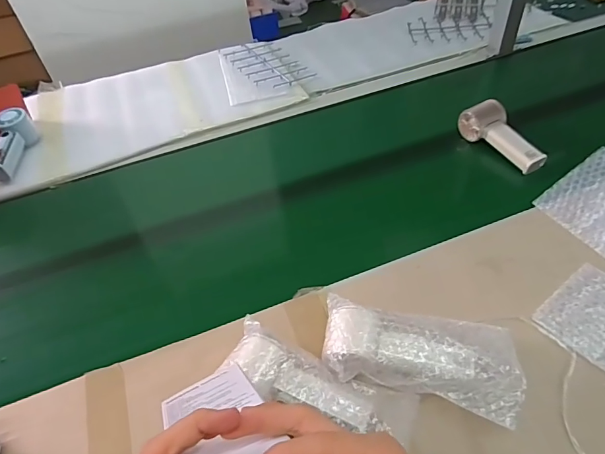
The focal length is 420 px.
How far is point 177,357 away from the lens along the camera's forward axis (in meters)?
0.488

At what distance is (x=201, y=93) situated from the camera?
883 millimetres

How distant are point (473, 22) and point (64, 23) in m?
1.063

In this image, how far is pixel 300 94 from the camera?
86.6cm

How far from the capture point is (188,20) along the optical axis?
121.1cm

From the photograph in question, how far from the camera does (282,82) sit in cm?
88.5

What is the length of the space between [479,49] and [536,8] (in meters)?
0.281

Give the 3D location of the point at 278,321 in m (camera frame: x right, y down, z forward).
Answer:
(-0.030, 0.118, 0.528)

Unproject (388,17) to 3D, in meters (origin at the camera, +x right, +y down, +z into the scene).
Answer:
(0.214, -0.524, 1.052)

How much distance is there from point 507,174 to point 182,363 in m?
0.585

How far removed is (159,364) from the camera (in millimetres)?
490

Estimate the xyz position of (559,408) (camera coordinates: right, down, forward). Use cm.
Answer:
(25.7, 18.1, 42.1)

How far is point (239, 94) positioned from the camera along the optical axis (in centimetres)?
86.6

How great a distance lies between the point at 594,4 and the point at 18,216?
1.390 meters

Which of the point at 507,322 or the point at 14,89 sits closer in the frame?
the point at 507,322

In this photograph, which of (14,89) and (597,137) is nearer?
(597,137)

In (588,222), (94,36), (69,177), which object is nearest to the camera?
(588,222)

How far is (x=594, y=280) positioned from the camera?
1.696 feet

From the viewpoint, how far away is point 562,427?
0.410 m

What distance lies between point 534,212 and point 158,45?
1.117 meters

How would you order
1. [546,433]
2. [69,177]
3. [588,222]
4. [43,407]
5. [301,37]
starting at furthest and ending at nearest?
[301,37] → [69,177] → [588,222] → [43,407] → [546,433]

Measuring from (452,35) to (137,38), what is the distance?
2.843 ft

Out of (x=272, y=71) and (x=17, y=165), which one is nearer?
(x=17, y=165)
